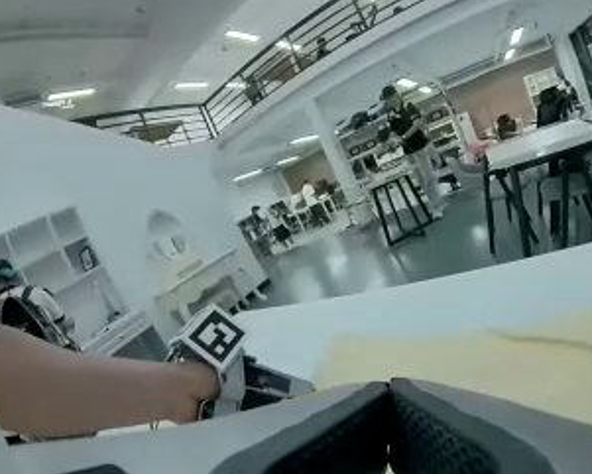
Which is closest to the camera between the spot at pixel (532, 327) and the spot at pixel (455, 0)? spot at pixel (532, 327)
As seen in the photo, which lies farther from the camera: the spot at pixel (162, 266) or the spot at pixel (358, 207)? spot at pixel (358, 207)
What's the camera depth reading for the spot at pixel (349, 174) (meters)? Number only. 4.94
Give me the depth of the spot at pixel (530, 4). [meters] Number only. 2.91
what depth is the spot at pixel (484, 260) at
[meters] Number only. 1.90
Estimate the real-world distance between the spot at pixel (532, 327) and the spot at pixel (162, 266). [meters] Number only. 3.57
